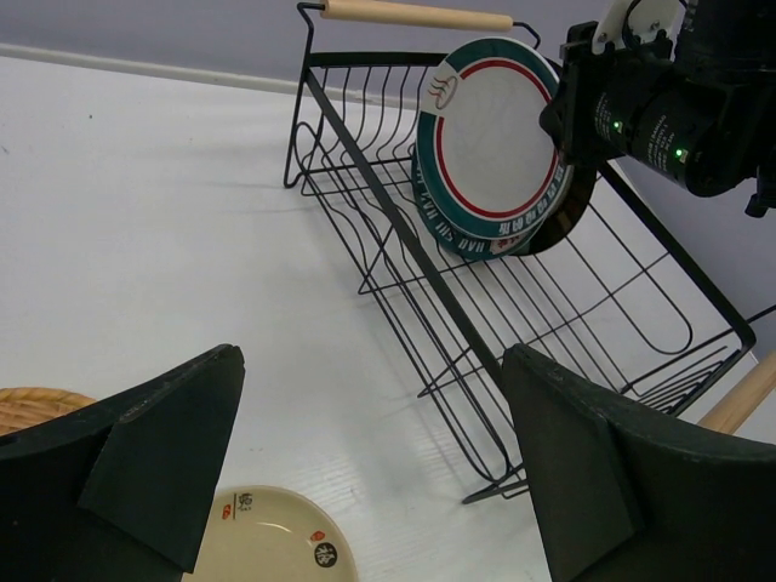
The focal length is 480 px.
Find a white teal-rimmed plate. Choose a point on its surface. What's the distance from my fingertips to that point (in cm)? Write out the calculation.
Where the fingertips would meet: at (372, 349), depth ≈ 14.9 cm
White teal-rimmed plate: at (494, 172), depth ≈ 50.2 cm
Forward = object depth − fingertip depth = 50.2 − 14.9 = 35.3 cm
Right of the fingertips ≈ 11.5 cm
Down from the fingertips ≈ -14.9 cm
Total distance = √(forward² + right² + down²) = √(35.3² + 11.5² + (-14.9)²) = 40.0 cm
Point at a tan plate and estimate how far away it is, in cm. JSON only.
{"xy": [268, 534], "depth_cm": 34.4}
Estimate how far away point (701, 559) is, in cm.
6.1
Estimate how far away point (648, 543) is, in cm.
6.9
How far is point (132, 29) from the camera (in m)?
0.538
